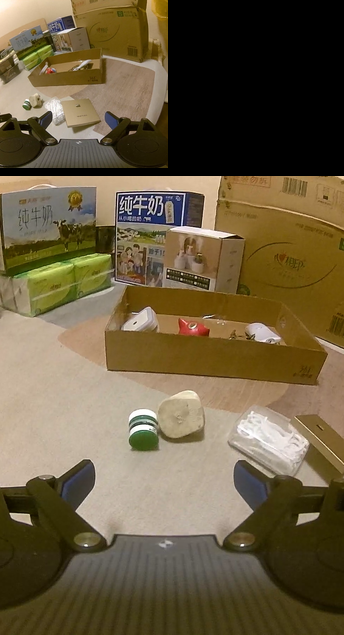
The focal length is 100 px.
Query: what is distance of the cream block at pixel (35,100) to the camera
Report lengths in cm.
Result: 30.8 cm.
Query: How far back from the lens is the flat gold box at pixel (80,112)? Report lengths in cm.
Result: 24.8 cm.
Query: Is it point (34,62) or the green-capped jar at pixel (26,104) that's farther from the camera?
Result: Point (34,62).
